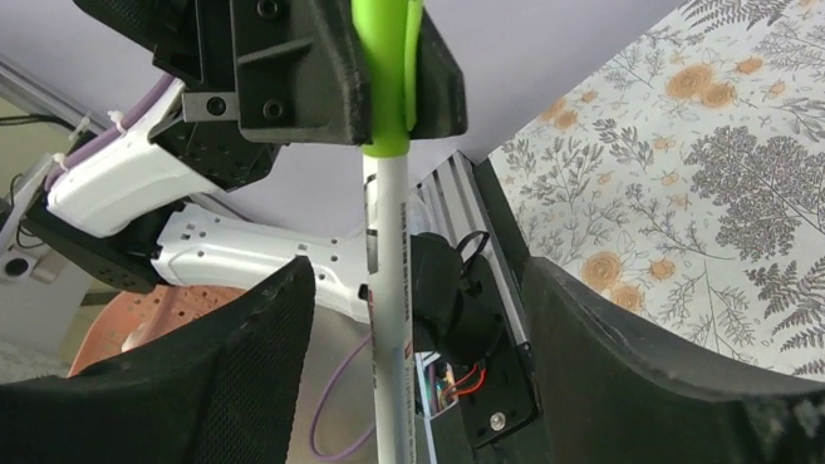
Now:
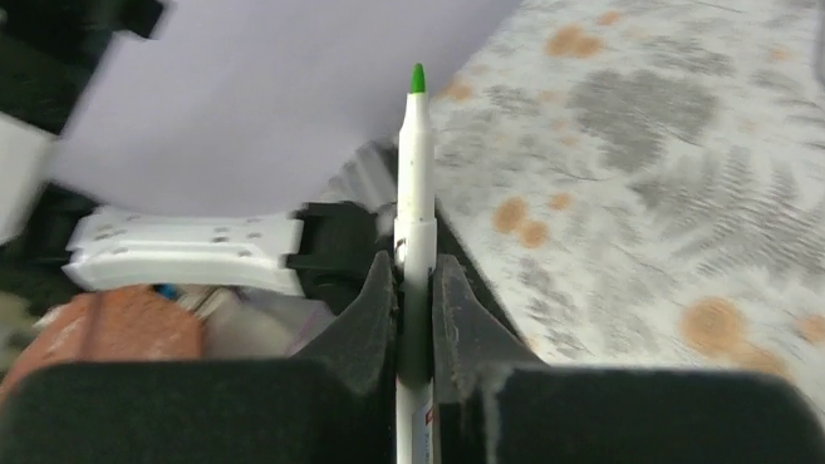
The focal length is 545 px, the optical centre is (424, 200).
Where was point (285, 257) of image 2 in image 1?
[360, 287]
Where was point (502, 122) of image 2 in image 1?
[609, 163]
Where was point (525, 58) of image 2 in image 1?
[643, 94]
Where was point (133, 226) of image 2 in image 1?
[218, 229]
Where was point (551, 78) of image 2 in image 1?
[672, 124]
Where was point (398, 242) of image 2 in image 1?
moved
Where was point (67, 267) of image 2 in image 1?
[155, 262]
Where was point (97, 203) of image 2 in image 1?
[190, 202]
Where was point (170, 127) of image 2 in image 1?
hidden
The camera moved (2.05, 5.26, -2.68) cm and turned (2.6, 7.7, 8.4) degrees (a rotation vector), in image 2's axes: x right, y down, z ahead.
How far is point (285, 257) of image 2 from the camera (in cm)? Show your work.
Match in image 1: (360, 287)
Lens distortion: small
With the camera's turn undone = (360, 287) rotated by (-2.6, -7.7, -8.4) degrees = (299, 329)
Disparity in y = 329 - 257 = 72 px
Pixels from centre = 329 - 200 = 129 px
Depth = (focal length × move down - pixels from centre × move ahead) / disparity = (545 × 5.26 - 129 × (-2.68)) / 72 = (2866.7 - (-345.72)) / 72 = 3212.42 / 72 = 44.6 cm
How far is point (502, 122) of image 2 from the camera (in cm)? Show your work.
Match in image 1: (609, 163)
Lens distortion: small
With the camera's turn undone = (609, 163) rotated by (-2.6, -7.7, -8.4) degrees = (525, 168)
Disparity in y = 168 - 122 = 46 px
Pixels from centre = 168 - 200 = -32 px
Depth = (focal length × move down - pixels from centre × move ahead) / disparity = (545 × 5.26 - (-32) × (-2.68)) / 46 = (2866.7 - 85.76) / 46 = 2780.94 / 46 = 60.5 cm
